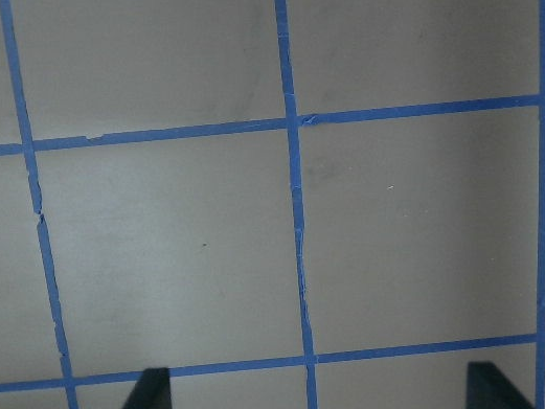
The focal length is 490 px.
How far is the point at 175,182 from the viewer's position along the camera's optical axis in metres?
0.46

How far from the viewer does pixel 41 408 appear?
495mm

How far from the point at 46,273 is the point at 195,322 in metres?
0.15

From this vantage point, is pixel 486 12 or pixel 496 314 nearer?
pixel 486 12

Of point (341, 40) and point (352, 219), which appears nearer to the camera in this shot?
point (341, 40)

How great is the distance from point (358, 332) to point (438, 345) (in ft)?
0.28

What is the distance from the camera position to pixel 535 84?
0.45m

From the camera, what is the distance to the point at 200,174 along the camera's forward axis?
0.46 meters

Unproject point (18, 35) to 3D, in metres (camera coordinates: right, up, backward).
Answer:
(-0.227, 0.151, -0.435)

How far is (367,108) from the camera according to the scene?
451 mm

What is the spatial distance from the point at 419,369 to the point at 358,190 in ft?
0.65

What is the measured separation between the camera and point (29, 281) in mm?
473

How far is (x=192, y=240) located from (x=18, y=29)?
0.803 feet

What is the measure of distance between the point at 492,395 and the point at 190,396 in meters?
0.42

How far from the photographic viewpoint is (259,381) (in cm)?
49.7

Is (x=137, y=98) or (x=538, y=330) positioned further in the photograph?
(x=538, y=330)

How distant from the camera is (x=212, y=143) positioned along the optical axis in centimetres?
45.4

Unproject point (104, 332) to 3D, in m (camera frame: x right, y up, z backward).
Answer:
(-0.166, -0.126, -0.483)

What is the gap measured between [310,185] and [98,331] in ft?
0.83

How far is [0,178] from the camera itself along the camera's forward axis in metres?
0.46

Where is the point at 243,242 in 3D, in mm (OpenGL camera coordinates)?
(-28, -36, -471)
